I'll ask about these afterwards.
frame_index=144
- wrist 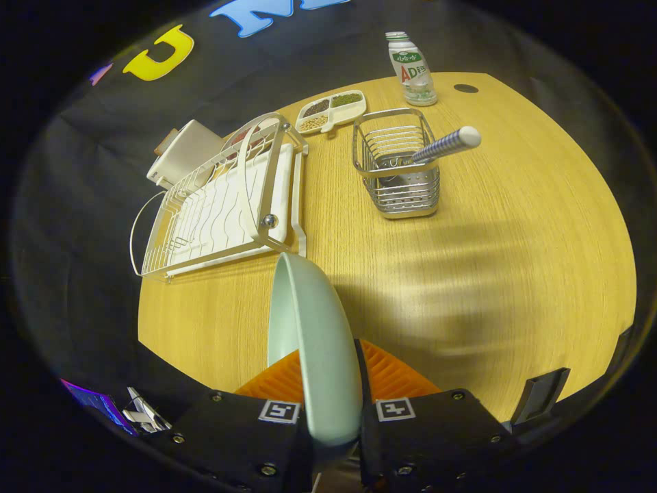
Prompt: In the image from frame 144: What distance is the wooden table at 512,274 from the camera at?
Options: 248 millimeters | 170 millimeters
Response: 170 millimeters

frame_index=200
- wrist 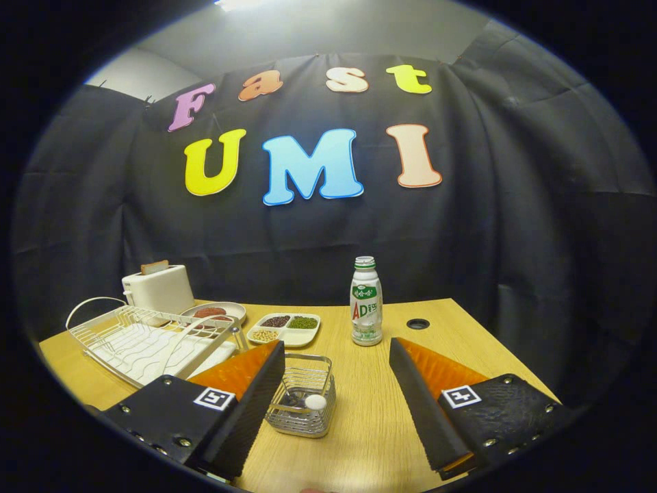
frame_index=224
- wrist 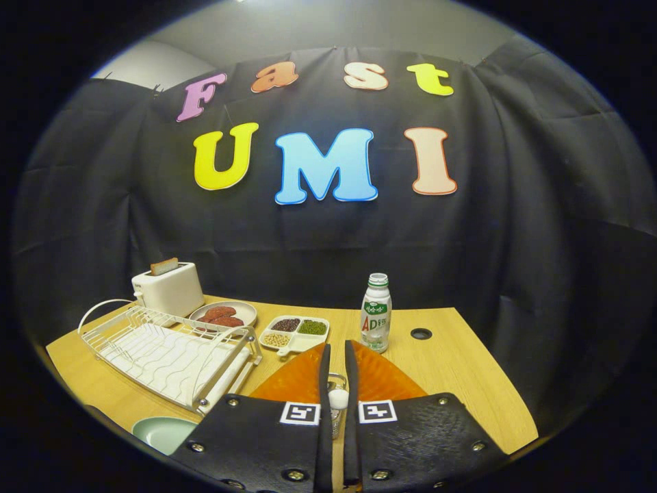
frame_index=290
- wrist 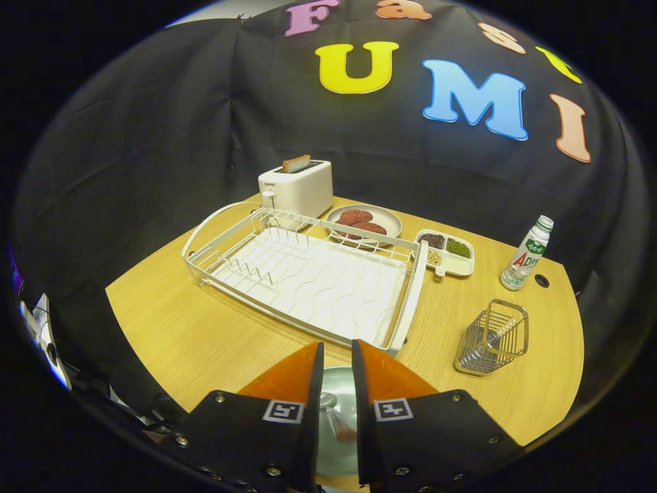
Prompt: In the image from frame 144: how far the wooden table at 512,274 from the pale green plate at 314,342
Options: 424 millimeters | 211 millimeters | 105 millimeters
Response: 211 millimeters

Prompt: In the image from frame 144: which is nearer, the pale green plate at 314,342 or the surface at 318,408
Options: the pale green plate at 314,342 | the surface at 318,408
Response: the surface at 318,408

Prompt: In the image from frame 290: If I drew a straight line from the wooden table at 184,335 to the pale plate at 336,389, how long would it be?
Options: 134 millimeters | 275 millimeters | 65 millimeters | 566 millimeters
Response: 275 millimeters

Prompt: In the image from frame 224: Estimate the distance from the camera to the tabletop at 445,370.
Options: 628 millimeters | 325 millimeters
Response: 325 millimeters

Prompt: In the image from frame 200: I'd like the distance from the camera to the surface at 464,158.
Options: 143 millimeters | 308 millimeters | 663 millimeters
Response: 663 millimeters

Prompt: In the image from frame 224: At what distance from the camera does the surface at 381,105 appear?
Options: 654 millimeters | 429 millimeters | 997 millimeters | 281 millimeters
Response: 654 millimeters

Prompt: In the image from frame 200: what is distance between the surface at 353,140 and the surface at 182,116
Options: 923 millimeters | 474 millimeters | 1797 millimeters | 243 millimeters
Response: 923 millimeters

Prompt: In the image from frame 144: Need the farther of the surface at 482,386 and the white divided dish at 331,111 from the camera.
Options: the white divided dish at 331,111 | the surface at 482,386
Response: the white divided dish at 331,111

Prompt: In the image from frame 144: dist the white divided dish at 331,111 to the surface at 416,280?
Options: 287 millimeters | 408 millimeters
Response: 408 millimeters

